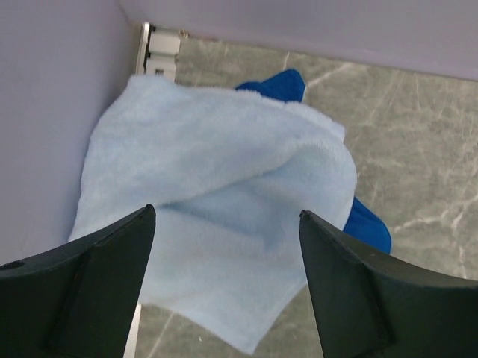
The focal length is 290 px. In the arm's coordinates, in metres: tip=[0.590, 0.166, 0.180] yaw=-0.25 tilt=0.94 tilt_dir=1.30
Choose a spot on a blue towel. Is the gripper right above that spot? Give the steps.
Blue towel: pixel (286, 86)
Spot straight below the gripper: (227, 208)
Gap right in the image ≈ 0.057 m
Gap up in the image ≈ 0.124 m
Image right, in the arm's axes = (cos(yaw), sin(yaw)) = (cos(-0.25), sin(-0.25)) = (0.969, -0.247)
Image up, in the arm's axes = (-sin(yaw), cos(yaw)) = (0.247, 0.969)
Move = gap right · image right + gap up · image up = 0.057 · (0.969, -0.247) + 0.124 · (0.247, 0.969) = (0.086, 0.106) m
New position = tip + move = (0.590, 0.166) + (0.086, 0.106) = (0.676, 0.272) m
Distance to move = √(0.086² + 0.106²) = 0.136 m
Lined up (within 0.02 m)? 0.136 ≥ 0.02, so no
